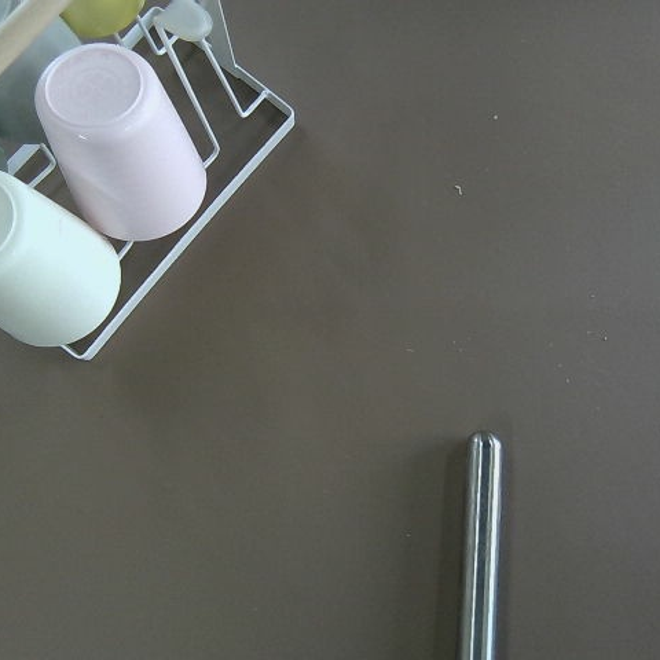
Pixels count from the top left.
[INFO] length estimate for the pink cup located at (129, 161) (meters): 0.100
[INFO] required jaw opening for the pink cup located at (129, 161) (meters): 0.063
[INFO] the pink cup located at (129, 161) distance from viewpoint (meters): 0.307
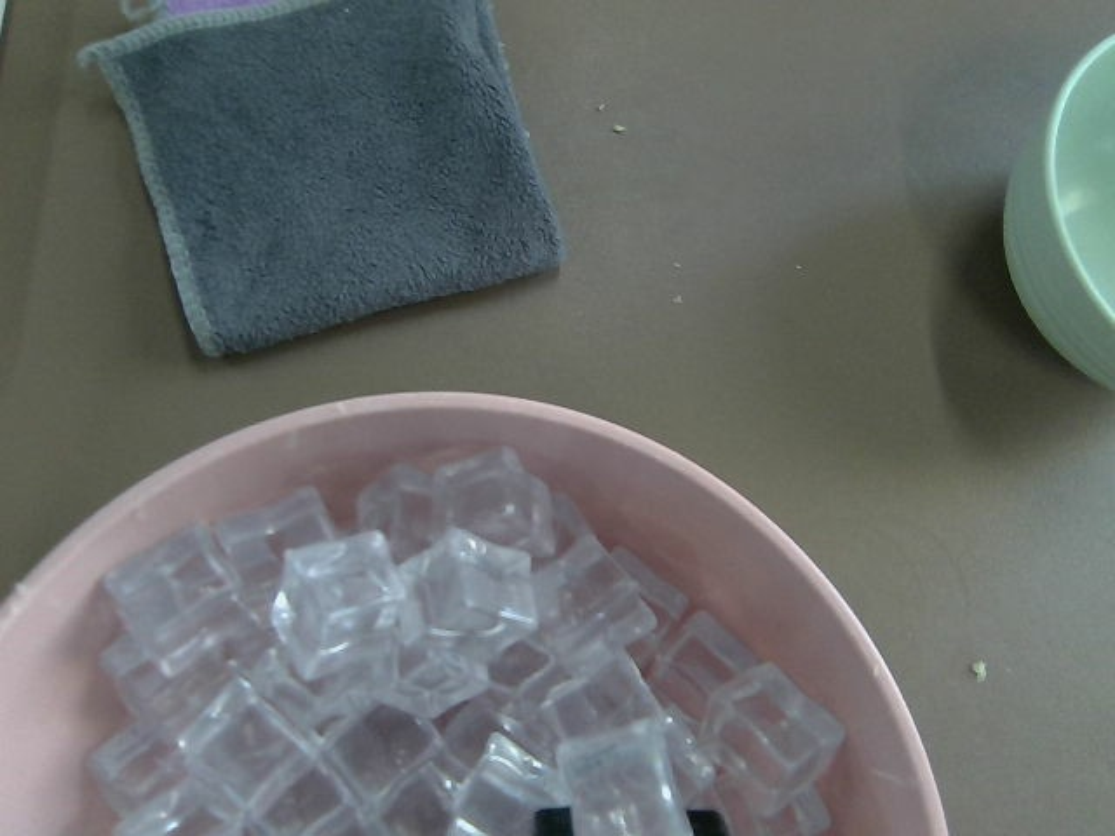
[INFO] required jaw opening for the ice located at (335, 617) (meters): 0.030
[INFO] the ice located at (335, 617) distance from viewpoint (meters): 0.177
